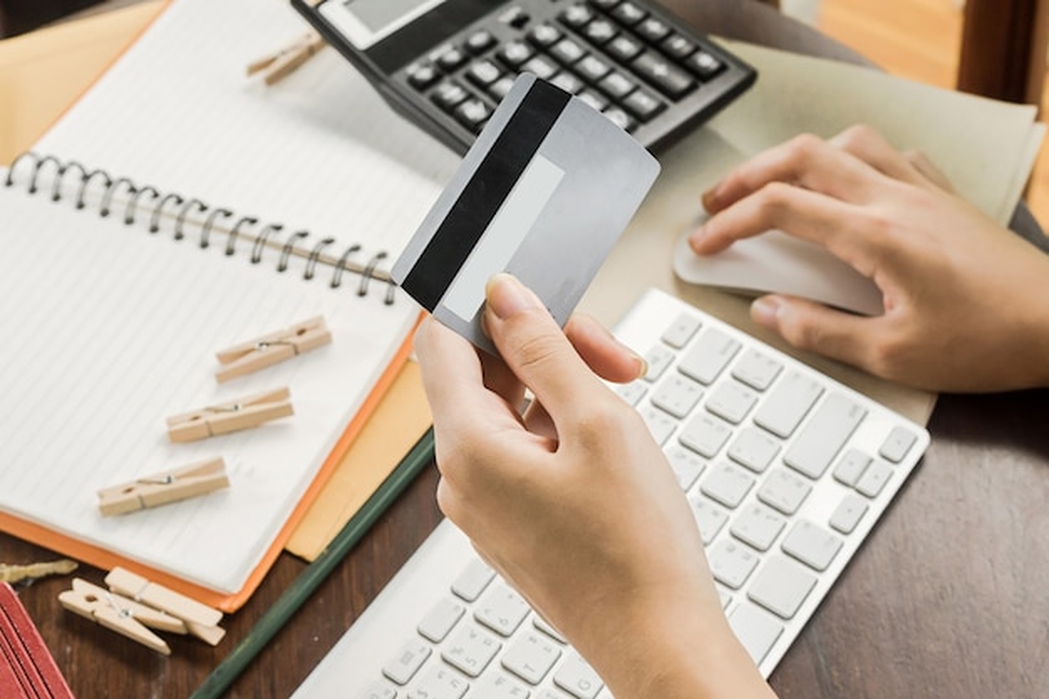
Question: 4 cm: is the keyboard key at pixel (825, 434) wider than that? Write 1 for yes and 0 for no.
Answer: 0

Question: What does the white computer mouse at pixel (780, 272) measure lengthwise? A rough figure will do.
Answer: 9 cm.

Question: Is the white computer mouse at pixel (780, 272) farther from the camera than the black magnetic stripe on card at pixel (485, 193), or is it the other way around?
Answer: The white computer mouse.

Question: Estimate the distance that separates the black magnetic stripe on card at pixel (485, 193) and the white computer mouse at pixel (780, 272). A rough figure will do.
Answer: 21 cm.

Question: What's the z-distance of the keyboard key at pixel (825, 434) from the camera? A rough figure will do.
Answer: 86 cm.

